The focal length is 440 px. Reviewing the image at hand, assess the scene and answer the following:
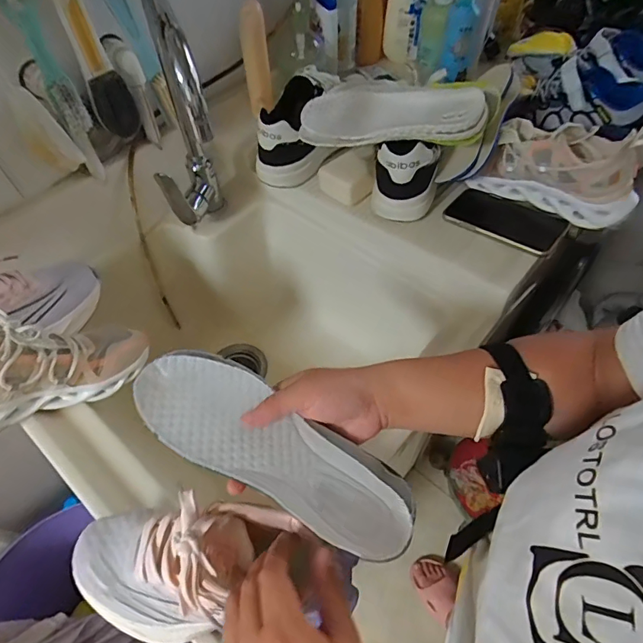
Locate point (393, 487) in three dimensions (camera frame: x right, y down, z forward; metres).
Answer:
(0.055, 0.127, 0.335)

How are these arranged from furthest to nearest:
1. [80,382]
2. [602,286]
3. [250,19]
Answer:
[602,286]
[250,19]
[80,382]

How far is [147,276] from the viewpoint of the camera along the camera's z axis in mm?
746

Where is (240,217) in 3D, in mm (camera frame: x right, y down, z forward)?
(-141, -181, 763)

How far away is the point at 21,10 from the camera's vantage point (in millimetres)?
475

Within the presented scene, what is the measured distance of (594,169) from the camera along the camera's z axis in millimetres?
528

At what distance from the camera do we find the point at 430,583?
1159mm

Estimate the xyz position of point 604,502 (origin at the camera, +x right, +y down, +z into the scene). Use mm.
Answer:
(147, 94, 227)

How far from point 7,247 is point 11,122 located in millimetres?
170

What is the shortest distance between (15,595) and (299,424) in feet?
3.287

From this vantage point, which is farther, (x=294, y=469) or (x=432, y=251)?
(x=432, y=251)

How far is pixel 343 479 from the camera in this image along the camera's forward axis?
0.330 meters

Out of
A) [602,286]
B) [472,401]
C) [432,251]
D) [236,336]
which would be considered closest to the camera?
[472,401]

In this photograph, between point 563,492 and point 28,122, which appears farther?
point 28,122

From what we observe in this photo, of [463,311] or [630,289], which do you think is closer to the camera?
[463,311]

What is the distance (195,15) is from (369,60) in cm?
36.3

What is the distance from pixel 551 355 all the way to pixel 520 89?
523mm

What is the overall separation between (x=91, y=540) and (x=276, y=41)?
0.758 meters

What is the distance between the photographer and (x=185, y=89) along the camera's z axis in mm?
390

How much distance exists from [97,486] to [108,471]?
0.020m

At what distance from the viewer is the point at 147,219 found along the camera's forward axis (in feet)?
2.291

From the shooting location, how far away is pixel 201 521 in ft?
1.096

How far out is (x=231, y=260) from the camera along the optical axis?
0.797 meters
